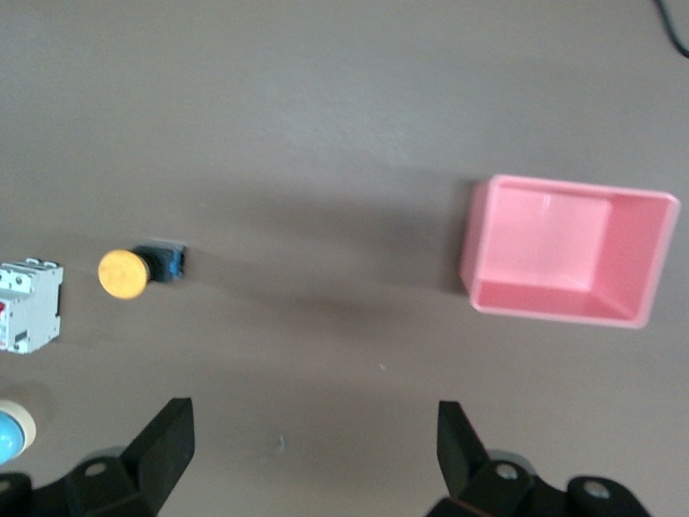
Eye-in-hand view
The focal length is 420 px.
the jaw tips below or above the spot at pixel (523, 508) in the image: Above.
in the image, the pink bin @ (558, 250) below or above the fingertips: Above.
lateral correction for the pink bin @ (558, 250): Right.
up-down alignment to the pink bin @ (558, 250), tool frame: Up: 42 mm.
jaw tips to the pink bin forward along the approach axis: 239 mm.
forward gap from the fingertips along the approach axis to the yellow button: 168 mm.
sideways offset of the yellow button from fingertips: Left: 164 mm.
